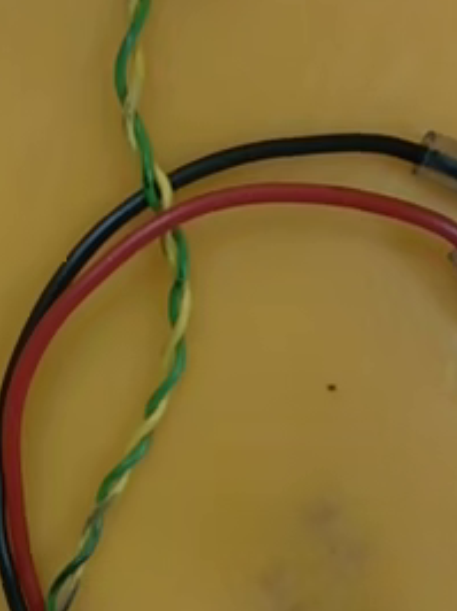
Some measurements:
Find the depth of the spot at column 249, row 490.
Looks like 10.0 centimetres.
I want to know how far the spot at column 338, row 168 is from the camera.
It's about 9.6 centimetres away.
What distance separates the spot at column 127, row 481 from the camera?
Depth: 9.8 centimetres.
does the spot at column 214, row 115 sit further than 7 centimetres away from the lens
Write 1 for yes and 0 for no.
1
